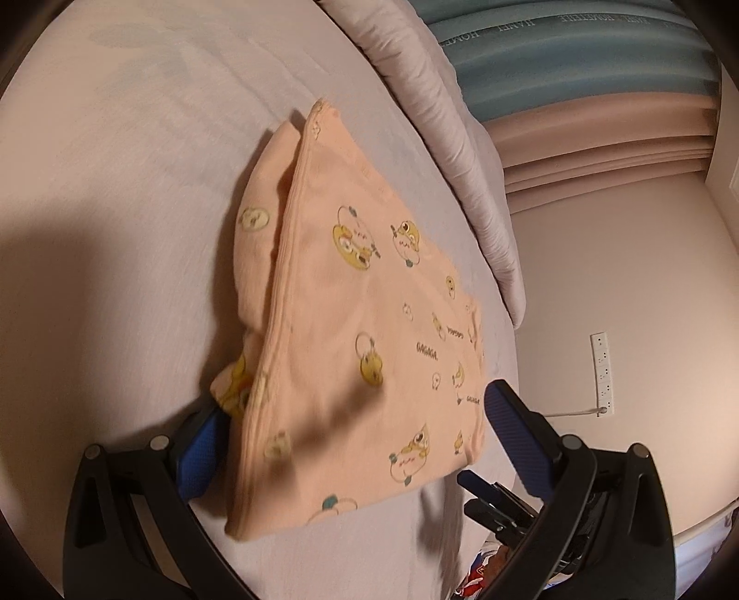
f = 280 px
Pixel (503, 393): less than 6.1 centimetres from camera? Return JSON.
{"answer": false}

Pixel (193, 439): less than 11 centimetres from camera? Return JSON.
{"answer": true}

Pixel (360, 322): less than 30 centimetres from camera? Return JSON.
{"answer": true}

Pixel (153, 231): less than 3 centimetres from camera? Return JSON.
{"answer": false}

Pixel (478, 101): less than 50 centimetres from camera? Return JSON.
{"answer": false}

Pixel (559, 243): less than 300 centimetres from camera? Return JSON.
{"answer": true}

